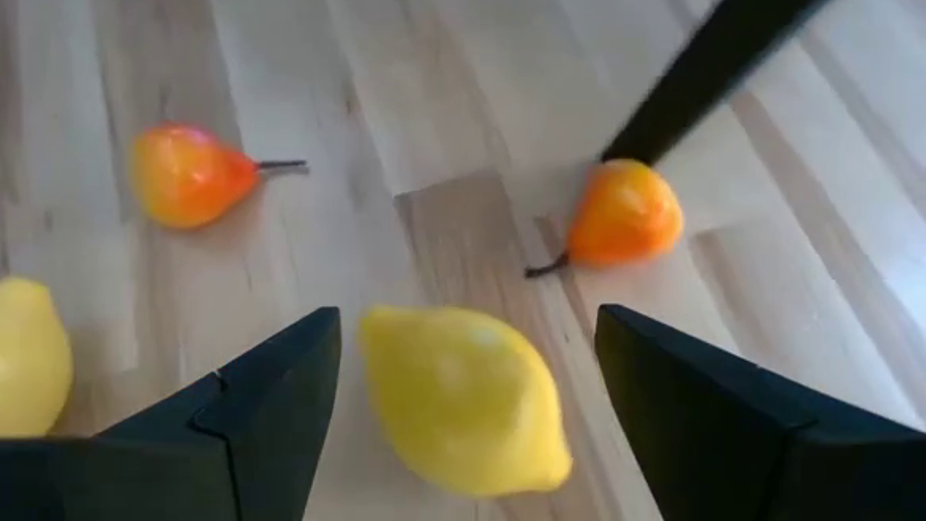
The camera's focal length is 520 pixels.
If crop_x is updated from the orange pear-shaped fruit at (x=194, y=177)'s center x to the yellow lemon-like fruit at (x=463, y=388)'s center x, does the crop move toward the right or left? Right
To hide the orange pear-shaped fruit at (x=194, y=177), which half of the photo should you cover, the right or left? Left
